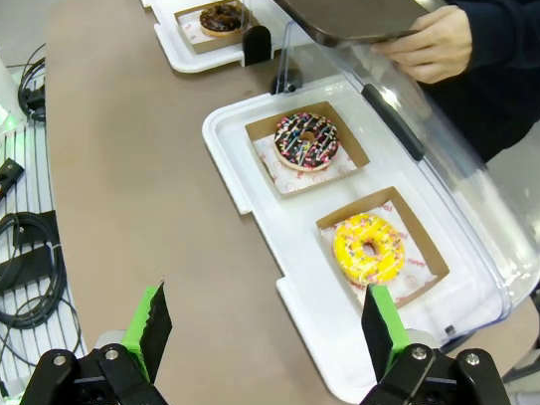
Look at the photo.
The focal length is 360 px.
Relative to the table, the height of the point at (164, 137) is 0.0 cm.
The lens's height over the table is 44.1 cm.
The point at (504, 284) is 17.9 cm above the table.
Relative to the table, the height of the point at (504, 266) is 17.3 cm.
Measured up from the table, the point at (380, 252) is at 3.7 cm.
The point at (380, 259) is 4.1 cm above the table.
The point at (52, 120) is 0.0 cm above the table.
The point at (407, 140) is 20.1 cm above the table.
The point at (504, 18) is 27.2 cm above the table.
